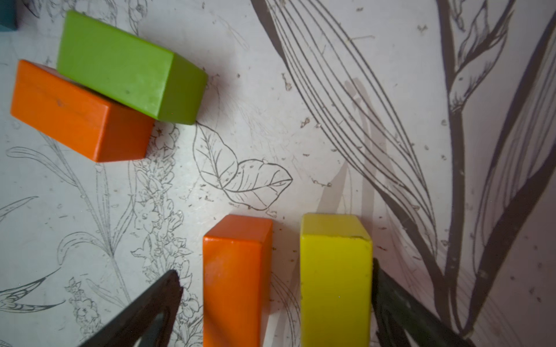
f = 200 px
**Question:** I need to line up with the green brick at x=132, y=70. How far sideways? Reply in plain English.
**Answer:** From here, 6.6 cm left.

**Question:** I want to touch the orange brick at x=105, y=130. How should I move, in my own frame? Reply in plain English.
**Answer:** The fingertips need to go 8.5 cm left, 6.1 cm up and 3.2 cm forward.

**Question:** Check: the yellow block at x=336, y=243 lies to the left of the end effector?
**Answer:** No

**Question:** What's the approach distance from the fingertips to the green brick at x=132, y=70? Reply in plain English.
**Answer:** Still 3.7 cm.

